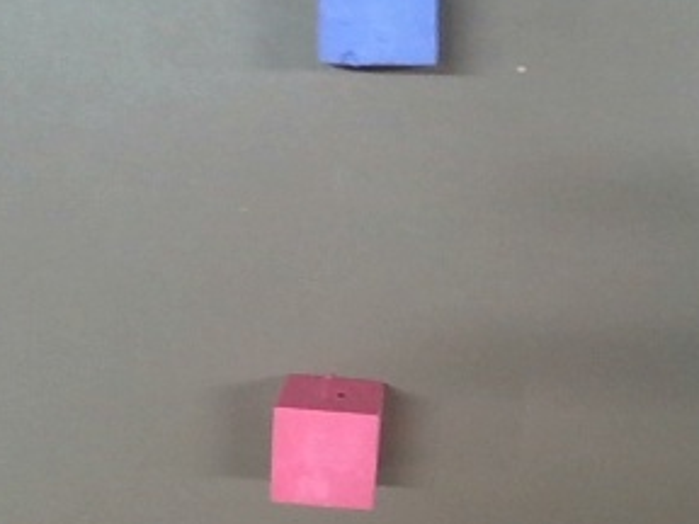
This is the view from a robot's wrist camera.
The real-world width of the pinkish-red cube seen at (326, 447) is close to 64 mm.
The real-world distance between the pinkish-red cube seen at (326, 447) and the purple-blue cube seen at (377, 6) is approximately 244 mm.
